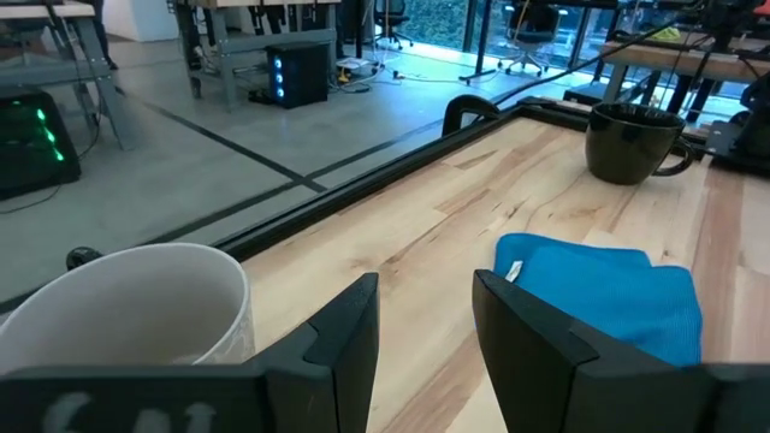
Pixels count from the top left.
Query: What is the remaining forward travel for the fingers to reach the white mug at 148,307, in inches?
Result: 4 inches
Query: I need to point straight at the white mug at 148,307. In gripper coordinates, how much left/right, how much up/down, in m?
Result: 0.15 metres to the left; 0.07 metres down
